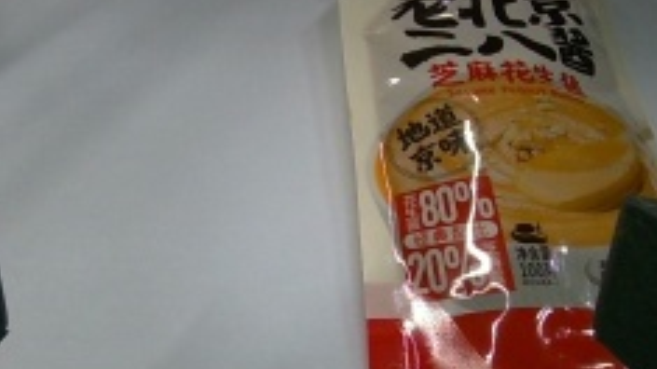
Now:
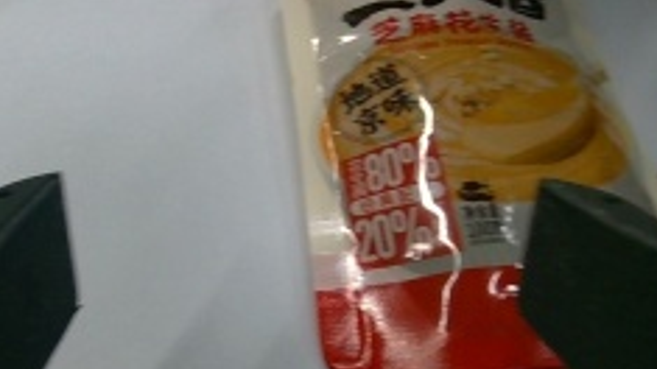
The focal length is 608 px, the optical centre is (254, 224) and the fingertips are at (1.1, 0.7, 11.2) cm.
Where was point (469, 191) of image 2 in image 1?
[522, 233]
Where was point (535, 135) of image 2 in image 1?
[586, 184]
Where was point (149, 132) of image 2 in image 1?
[203, 153]
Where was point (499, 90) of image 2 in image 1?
[552, 139]
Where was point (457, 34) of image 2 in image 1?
[512, 83]
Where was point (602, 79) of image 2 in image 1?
[648, 137]
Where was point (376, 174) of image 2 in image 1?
[430, 210]
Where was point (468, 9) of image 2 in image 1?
[523, 60]
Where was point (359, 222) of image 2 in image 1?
[412, 255]
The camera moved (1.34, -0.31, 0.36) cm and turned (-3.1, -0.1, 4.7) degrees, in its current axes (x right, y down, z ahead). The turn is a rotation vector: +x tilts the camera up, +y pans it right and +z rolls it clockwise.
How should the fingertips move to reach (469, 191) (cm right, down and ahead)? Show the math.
In image 1: (522, 233)
Lens distortion: small
Corrected for the turn = (522, 233) rotated by (3.1, 0.1, -4.7) degrees = (522, 178)
Shift in x = 522 - 469 = 53 px
Pixels from centre = 522 - 254 = 268 px
Depth = (focal length * move right - pixels from centre * move ahead) / shift = (608 * 1.34 - 268 * 0.36) / 53 = (814.72 - 96.48) / 53 = 718.24 / 53 = 13.6 cm
Right of the camera = (x - centre x) * depth / focal length = (469 - 254) * 13.6 / 608 = 4.8 cm
Down from the camera = (y - centre y) * depth / focal length = (191 - 224) * 13.6 / 608 = -0.7 cm
Offset = (right, down, depth) - fingertips = (4.8, -0.7, 13.6) - (1.1, 0.7, 11.2) = (3.7, -1.4, 2.4) cm
Would the fingertips close on that exact spot? no
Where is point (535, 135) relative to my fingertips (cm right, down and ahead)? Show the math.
In image 1: (586, 184)
Lens distortion: small
Corrected for the turn = (586, 184) rotated by (3.1, 0.1, -4.7) degrees = (584, 123)
Shift in x = 584 - 535 = 49 px
Pixels from centre = 584 - 254 = 330 px
Depth = (focal length * move right - pixels from centre * move ahead) / shift = (608 * 1.34 - 330 * 0.36) / 49 = (814.72 - 118.8) / 49 = 695.92 / 49 = 14.2 cm
Right of the camera = (x - centre x) * depth / focal length = (535 - 254) * 14.2 / 608 = 6.6 cm
Down from the camera = (y - centre y) * depth / focal length = (135 - 224) * 14.2 / 608 = -2.1 cm
Offset = (right, down, depth) - fingertips = (6.6, -2.1, 14.2) - (1.1, 0.7, 11.2) = (5.5, -2.8, 3.0) cm
Would the fingertips close on that exact spot? no
